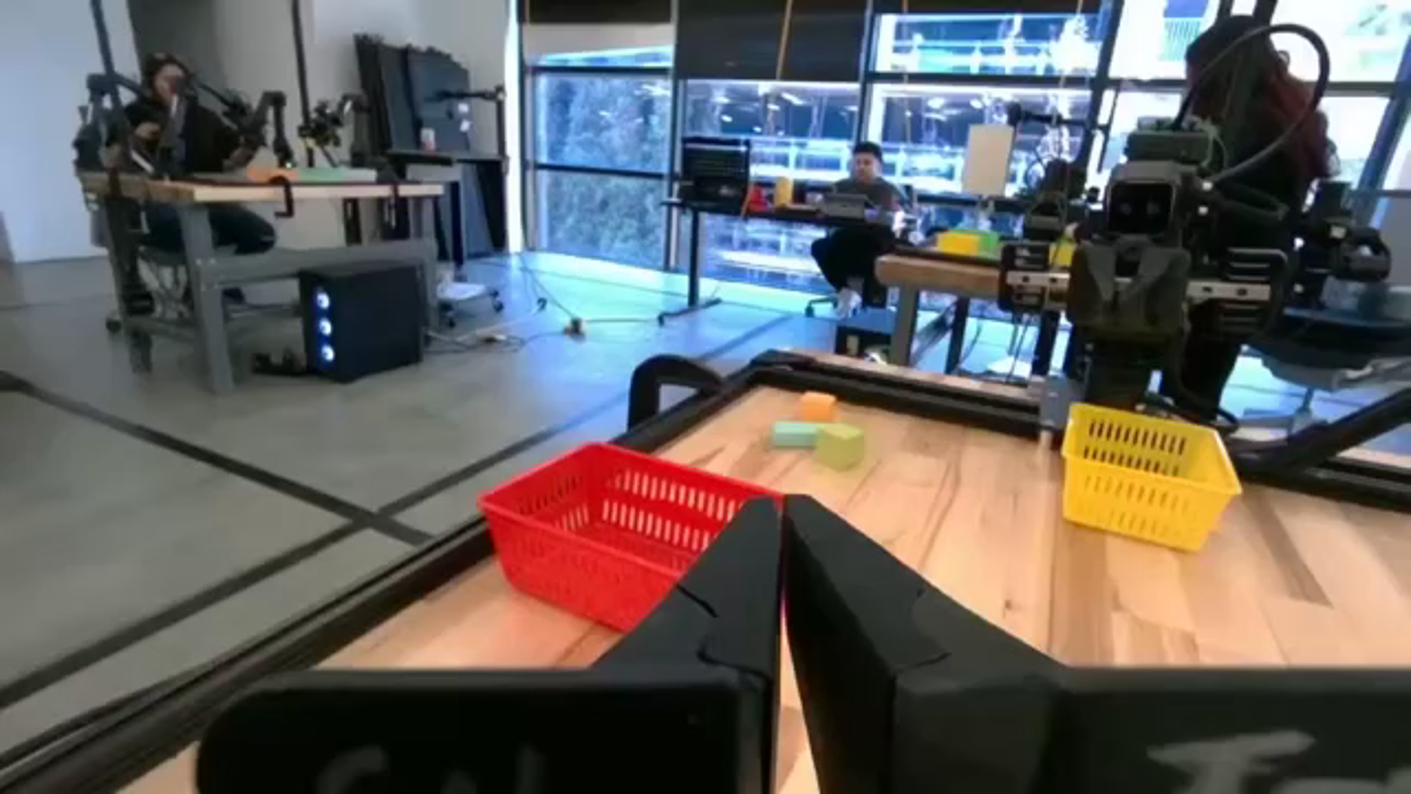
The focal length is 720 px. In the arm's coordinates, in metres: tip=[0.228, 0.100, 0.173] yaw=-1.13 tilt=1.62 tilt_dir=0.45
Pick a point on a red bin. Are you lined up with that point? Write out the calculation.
Red bin: at (605, 519)
Where the gripper would land, going straight down: below the image
Gap right in the image: about -0.074 m
Gap up in the image: about 0.345 m
Image right, in the arm's axes = (cos(yaw), sin(yaw)) = (cos(-1.13), sin(-1.13)) = (0.427, -0.904)
Image up, in the arm's axes = (-sin(yaw), cos(yaw)) = (0.904, 0.427)
Move = gap right * image right + gap up * image up = -0.074 * (0.427, -0.904) + 0.345 * (0.904, 0.427) = (0.280, 0.214) m
Target = tip + move = (0.228, 0.100) + (0.280, 0.214) = (0.508, 0.314) m
Length of the move = sqrt(0.280^2 + 0.214^2) = 0.352 m
Lined up (within 0.02 m)? 0.352 >= 0.02, so no
